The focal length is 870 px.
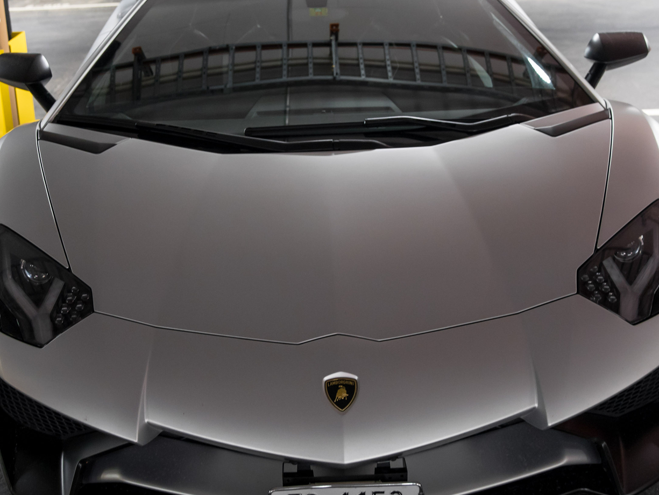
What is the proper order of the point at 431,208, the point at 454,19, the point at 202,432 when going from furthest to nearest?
the point at 454,19 > the point at 431,208 > the point at 202,432

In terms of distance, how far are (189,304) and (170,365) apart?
0.15 m

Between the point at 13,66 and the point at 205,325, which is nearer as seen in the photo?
the point at 205,325

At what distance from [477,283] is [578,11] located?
9.41 m

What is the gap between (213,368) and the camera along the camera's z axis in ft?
5.90

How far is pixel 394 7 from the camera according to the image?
298cm

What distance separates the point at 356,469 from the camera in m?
1.76

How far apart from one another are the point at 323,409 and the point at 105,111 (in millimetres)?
1300

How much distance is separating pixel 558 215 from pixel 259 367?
0.82 meters

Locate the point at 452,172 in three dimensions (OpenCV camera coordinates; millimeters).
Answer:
(311, -191, 2211)

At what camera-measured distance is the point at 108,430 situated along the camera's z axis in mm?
1773

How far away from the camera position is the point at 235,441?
1.73 metres

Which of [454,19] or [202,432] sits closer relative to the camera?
[202,432]

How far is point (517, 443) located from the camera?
1.82 m

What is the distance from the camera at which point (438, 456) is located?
1.79 meters

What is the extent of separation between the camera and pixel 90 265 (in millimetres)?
2013

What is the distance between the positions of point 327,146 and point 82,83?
0.89 meters

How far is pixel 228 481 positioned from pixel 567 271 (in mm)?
880

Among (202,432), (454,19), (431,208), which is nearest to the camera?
(202,432)

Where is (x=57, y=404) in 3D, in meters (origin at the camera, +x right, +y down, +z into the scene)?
(-0.57, 0.33, 1.83)

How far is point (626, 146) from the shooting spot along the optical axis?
7.76 feet

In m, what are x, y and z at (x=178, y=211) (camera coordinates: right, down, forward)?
(-0.37, -0.09, 2.10)
